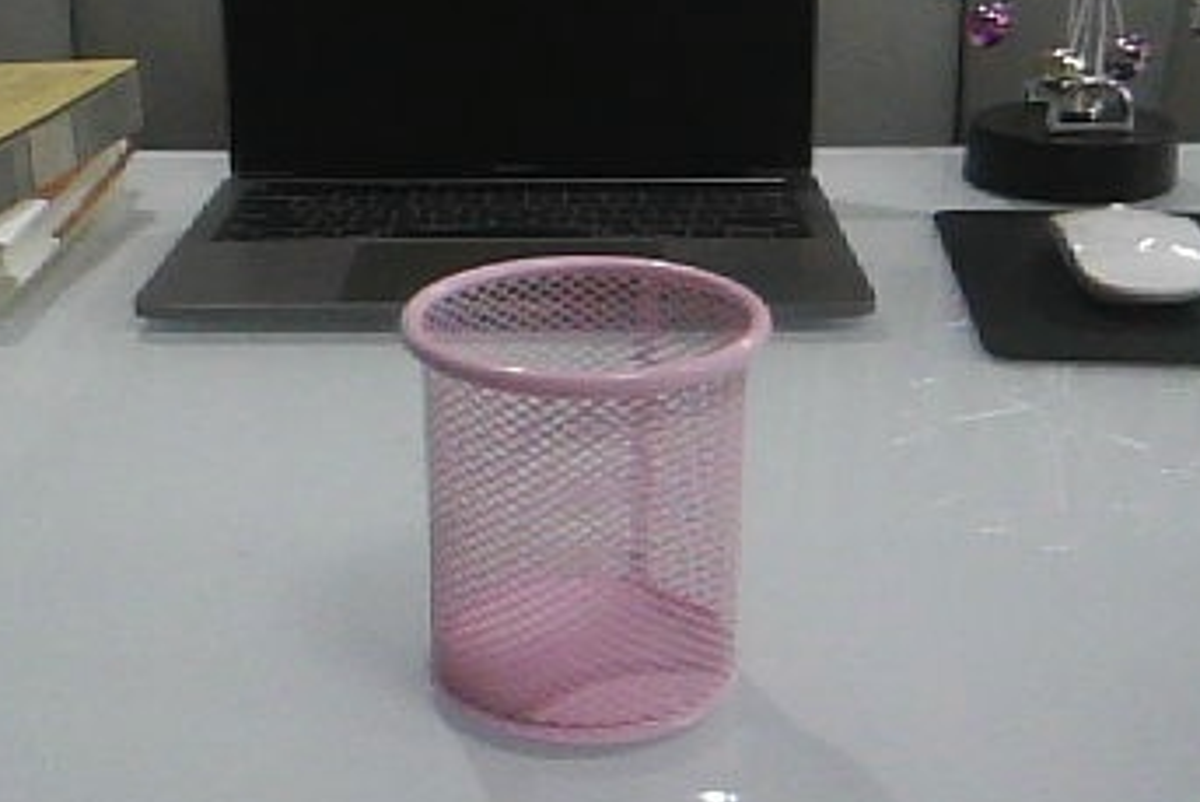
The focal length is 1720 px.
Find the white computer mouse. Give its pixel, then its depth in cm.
(1135, 253), 70.7 cm
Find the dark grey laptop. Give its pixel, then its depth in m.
(481, 8), 0.869 m
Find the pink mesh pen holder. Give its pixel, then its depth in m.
(589, 418), 0.385 m
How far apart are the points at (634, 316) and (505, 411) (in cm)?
8.0
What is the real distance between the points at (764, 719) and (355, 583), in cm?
13.7
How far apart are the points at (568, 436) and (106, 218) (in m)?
0.523
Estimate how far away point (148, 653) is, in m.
0.472
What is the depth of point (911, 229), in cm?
83.1
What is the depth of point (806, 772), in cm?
41.7
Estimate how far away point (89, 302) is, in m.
0.752
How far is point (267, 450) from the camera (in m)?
0.600
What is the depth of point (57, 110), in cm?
79.1
